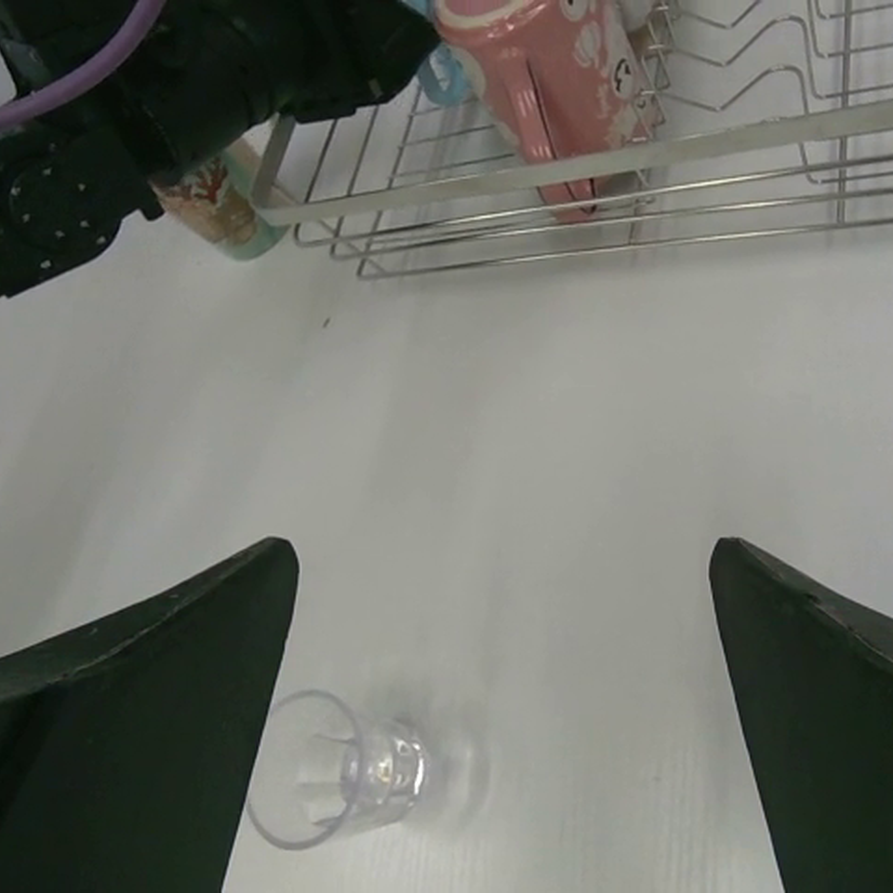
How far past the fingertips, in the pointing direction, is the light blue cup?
43.5 cm
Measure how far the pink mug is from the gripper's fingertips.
30.3 cm
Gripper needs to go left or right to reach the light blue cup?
Left
